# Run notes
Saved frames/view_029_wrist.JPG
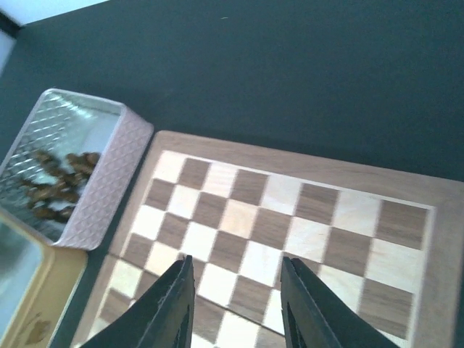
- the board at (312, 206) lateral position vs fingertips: 63 mm to the right
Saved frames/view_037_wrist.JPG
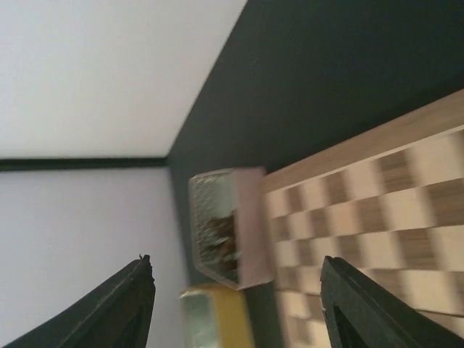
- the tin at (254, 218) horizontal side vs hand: Right
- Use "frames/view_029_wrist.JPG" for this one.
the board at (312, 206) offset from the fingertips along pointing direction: 126 mm
